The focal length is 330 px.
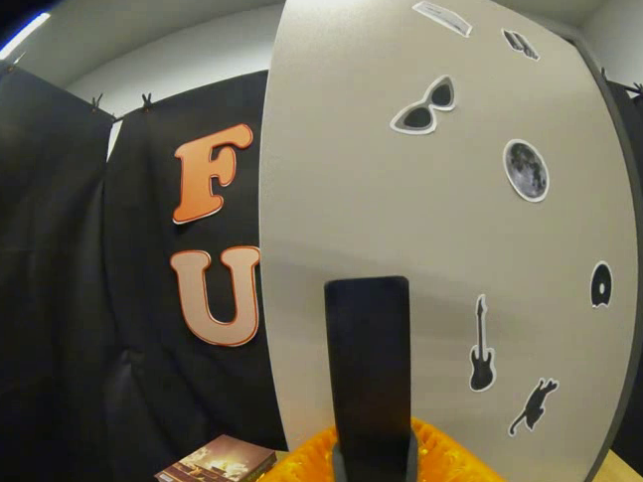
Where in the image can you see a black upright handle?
(367,353)

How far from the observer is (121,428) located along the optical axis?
0.673m

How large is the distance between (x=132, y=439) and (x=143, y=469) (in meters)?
0.121

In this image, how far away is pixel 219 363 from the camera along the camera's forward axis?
76.0 cm

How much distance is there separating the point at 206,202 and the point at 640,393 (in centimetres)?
142.6

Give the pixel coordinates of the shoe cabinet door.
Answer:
(429, 243)

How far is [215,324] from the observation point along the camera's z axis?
0.773 m

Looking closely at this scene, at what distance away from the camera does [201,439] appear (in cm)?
74.4

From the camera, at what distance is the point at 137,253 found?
883 millimetres

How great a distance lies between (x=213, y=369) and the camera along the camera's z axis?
0.763 m

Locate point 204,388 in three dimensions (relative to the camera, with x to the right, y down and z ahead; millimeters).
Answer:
(-338, 436, 761)

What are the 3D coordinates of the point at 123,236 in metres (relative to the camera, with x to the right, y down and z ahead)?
(-0.628, -0.043, 0.894)

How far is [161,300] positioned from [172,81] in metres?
0.971

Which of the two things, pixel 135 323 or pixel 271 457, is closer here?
pixel 271 457

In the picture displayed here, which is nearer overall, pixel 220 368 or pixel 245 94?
pixel 220 368

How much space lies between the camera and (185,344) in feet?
2.617

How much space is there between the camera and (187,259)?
0.826m

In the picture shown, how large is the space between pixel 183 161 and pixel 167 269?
368mm

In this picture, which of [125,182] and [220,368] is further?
[125,182]
